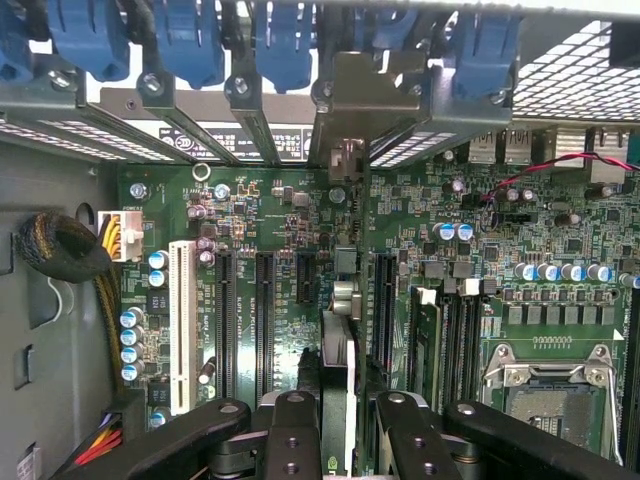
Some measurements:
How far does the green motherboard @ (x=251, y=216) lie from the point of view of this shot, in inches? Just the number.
7.9

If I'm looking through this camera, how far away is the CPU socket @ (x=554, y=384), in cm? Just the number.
21.3

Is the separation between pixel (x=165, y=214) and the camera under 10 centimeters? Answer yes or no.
no

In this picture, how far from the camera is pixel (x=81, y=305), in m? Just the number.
0.178

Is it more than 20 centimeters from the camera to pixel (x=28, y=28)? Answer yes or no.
no

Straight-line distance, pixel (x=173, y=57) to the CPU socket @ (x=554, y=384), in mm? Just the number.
237

